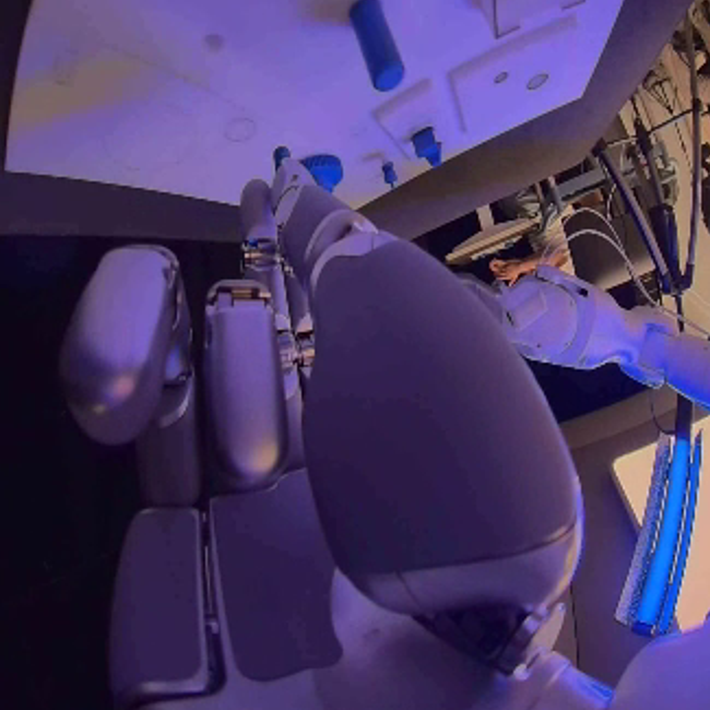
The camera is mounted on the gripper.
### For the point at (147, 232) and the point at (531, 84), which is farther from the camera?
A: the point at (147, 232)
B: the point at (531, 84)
A: the point at (147, 232)

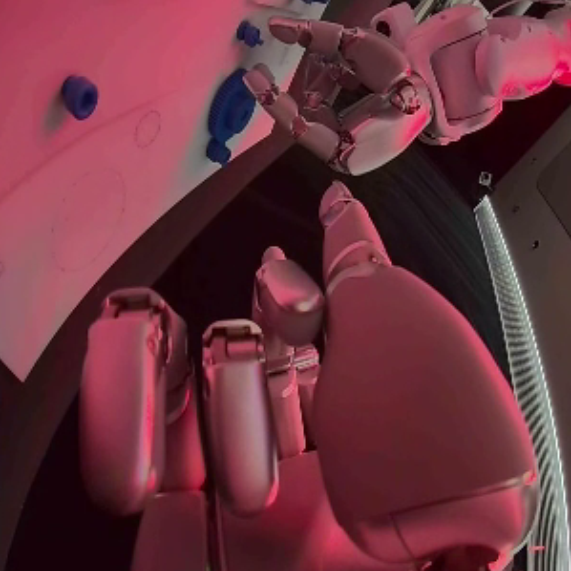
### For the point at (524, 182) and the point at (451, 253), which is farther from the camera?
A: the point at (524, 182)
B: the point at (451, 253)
A: the point at (524, 182)

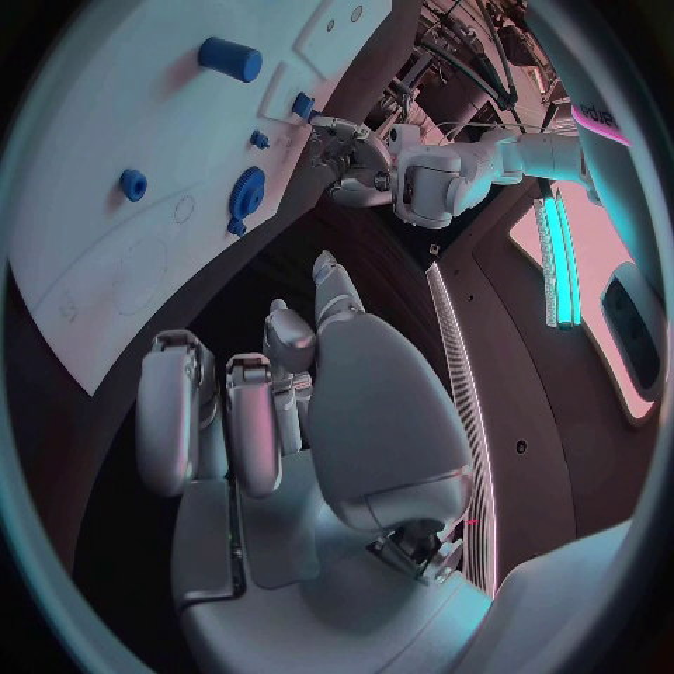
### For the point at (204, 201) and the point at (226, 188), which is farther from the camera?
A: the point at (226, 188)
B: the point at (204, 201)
A: the point at (226, 188)

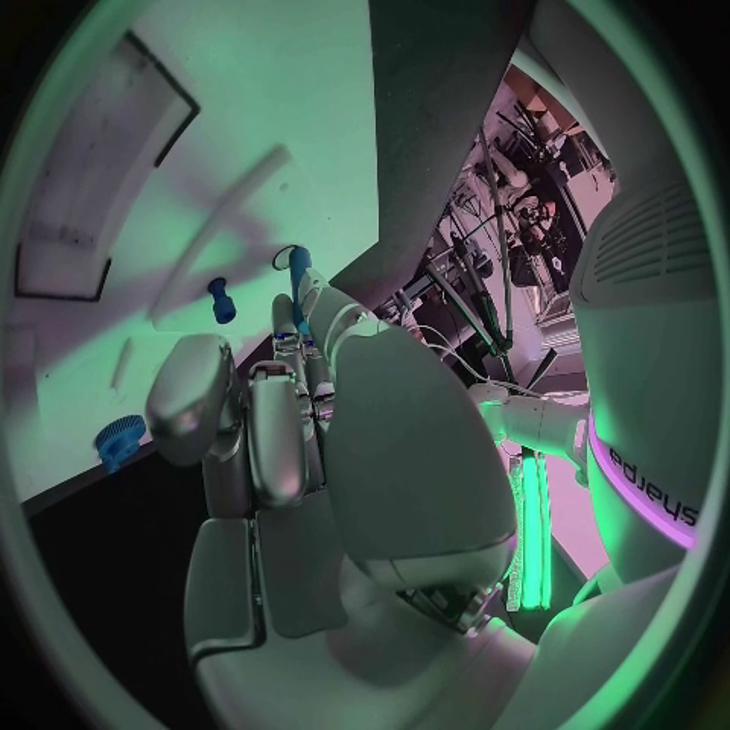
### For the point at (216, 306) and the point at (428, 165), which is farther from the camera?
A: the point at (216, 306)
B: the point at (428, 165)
B: the point at (428, 165)

